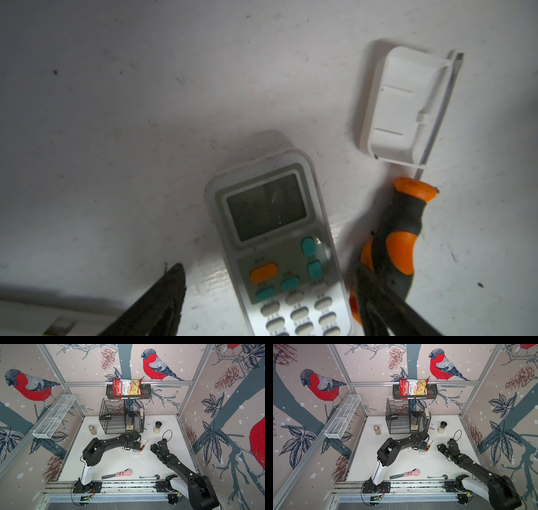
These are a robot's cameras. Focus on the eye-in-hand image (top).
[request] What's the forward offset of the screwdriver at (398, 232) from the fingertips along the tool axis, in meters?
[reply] approximately 0.014 m
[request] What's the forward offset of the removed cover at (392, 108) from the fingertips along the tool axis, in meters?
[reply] approximately 0.049 m
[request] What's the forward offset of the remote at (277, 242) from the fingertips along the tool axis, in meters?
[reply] approximately 0.008 m
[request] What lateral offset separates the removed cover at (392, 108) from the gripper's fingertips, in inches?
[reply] 2.9 in to the right
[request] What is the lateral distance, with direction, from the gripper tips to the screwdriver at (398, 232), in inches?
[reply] 2.9 in to the right
